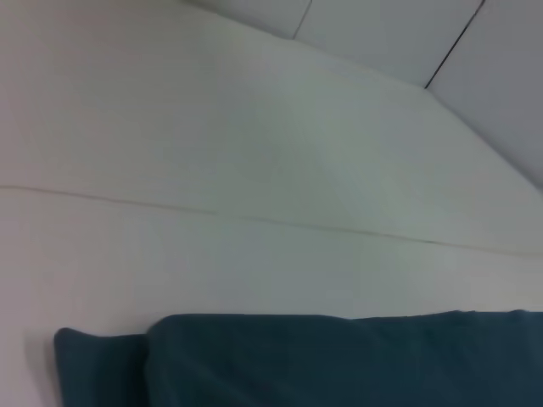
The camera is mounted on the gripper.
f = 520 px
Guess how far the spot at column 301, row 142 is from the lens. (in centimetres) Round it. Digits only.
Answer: 62
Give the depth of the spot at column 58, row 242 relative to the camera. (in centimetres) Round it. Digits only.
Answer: 32
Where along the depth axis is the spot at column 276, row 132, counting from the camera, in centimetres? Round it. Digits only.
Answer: 61
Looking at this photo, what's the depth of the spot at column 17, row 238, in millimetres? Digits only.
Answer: 310
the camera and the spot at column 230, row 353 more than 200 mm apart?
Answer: yes
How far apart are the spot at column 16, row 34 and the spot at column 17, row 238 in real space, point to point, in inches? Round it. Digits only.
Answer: 12
